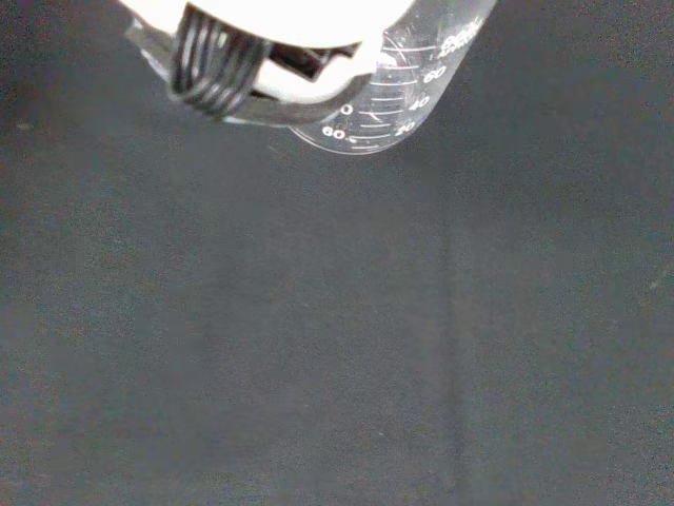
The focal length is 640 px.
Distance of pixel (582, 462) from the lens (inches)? 11.5
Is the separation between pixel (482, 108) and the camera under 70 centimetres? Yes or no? yes
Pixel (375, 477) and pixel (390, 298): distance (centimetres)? 7.7
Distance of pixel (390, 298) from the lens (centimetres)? 29.4
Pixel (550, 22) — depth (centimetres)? 39.7
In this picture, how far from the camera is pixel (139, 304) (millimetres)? 259
